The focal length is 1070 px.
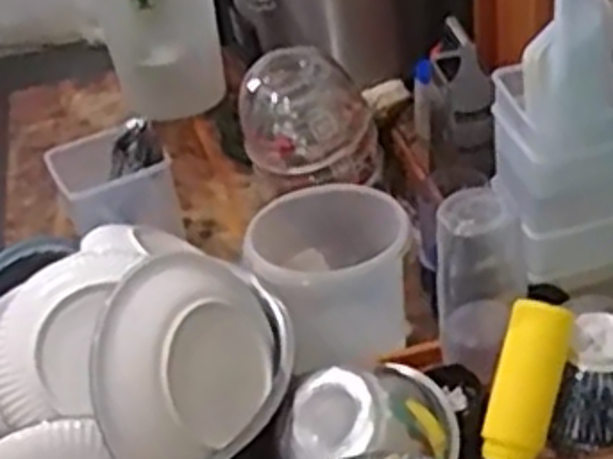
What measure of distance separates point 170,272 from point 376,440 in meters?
0.233

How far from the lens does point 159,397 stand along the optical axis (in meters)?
0.896

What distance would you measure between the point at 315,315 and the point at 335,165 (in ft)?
1.046

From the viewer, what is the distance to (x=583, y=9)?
1.069 metres

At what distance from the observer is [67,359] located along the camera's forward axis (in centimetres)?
90.1

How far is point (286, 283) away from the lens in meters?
1.119

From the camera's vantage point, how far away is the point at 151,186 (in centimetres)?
131.7

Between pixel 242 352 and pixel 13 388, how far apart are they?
0.654 ft

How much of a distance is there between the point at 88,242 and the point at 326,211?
0.311 m

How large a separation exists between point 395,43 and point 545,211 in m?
0.580

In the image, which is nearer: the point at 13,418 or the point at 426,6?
the point at 13,418

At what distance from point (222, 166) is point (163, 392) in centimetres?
73.7

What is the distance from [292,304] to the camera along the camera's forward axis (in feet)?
3.700

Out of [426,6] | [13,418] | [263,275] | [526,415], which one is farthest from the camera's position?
[426,6]

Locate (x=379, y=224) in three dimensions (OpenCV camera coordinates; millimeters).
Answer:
(86, -6, 1246)

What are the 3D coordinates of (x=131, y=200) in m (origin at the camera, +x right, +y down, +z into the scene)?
(-0.213, -0.034, 1.328)

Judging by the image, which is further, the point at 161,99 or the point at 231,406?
the point at 161,99

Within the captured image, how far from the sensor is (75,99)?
1758 mm

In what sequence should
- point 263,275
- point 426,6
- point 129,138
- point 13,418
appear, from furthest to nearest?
point 426,6
point 129,138
point 263,275
point 13,418

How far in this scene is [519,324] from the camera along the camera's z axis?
0.999 m

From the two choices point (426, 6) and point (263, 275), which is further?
point (426, 6)

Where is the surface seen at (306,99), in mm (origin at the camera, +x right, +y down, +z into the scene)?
(1, -168, 1401)

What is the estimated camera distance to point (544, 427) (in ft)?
3.252
